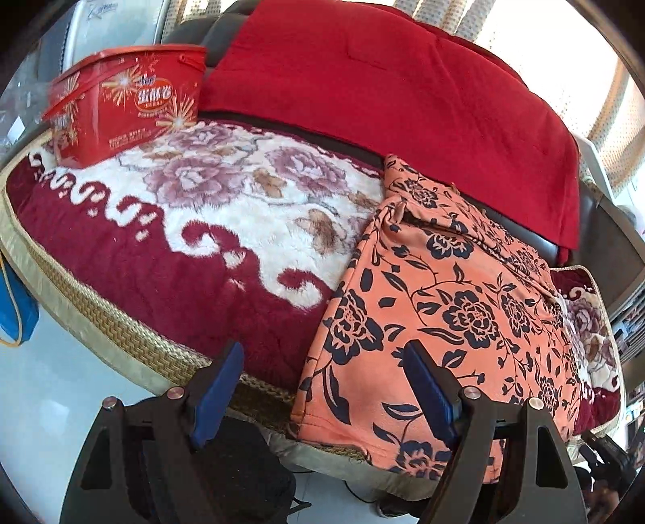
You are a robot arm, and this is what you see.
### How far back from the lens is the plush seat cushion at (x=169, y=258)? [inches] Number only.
7.6

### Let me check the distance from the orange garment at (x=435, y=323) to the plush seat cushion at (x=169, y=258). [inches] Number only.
10.5

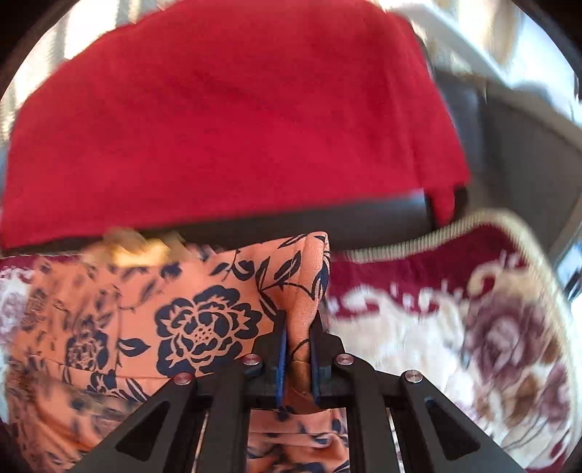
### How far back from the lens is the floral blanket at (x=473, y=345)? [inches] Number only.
7.7

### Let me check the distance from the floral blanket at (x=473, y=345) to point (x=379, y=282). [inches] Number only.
6.3

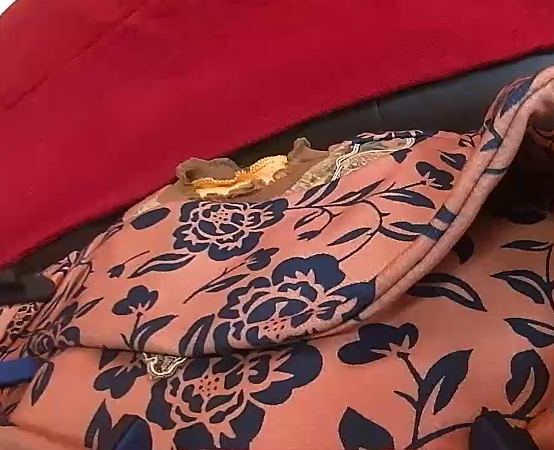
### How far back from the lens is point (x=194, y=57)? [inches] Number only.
17.2

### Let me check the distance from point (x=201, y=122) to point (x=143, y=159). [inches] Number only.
3.8

